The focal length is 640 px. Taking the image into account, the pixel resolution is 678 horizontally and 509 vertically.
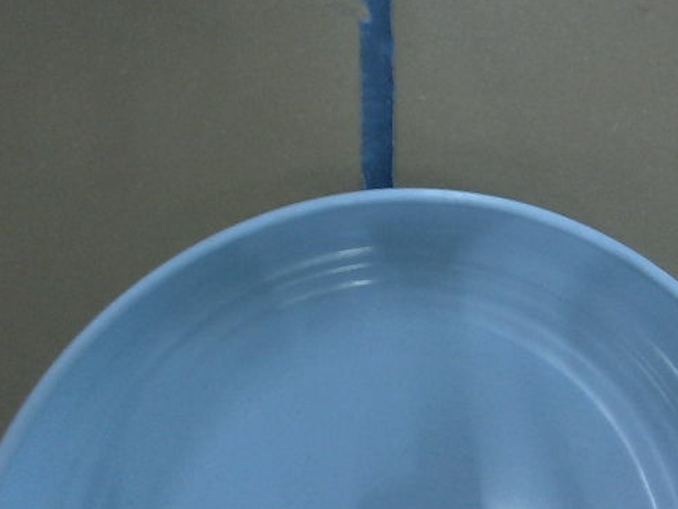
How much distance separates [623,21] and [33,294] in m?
0.180

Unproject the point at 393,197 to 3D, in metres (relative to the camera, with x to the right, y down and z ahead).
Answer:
(0.013, -0.013, 0.147)

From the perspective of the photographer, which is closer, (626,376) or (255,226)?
(255,226)

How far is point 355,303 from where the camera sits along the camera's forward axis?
16.8 centimetres

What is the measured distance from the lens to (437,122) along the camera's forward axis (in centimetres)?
17.7

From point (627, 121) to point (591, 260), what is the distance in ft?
0.174

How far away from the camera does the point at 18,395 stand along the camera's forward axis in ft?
0.547

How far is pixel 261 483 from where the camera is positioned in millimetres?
165

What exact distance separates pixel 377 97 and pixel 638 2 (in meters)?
0.083

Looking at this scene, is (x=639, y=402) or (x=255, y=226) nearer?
(x=255, y=226)

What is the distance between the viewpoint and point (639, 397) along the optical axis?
0.167m

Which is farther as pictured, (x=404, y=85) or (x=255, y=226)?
(x=404, y=85)

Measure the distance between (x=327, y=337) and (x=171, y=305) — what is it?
42mm

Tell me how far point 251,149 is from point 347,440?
0.266ft

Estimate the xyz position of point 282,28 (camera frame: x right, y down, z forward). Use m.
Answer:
(-0.016, -0.063, 0.177)

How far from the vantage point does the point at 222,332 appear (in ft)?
0.526

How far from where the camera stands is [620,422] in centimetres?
16.9

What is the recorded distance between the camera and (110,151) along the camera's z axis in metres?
0.173

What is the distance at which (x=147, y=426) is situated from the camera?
6.20 inches

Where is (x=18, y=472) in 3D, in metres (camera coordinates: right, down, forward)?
(-0.067, 0.045, 0.137)

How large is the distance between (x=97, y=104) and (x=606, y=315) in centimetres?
14.4
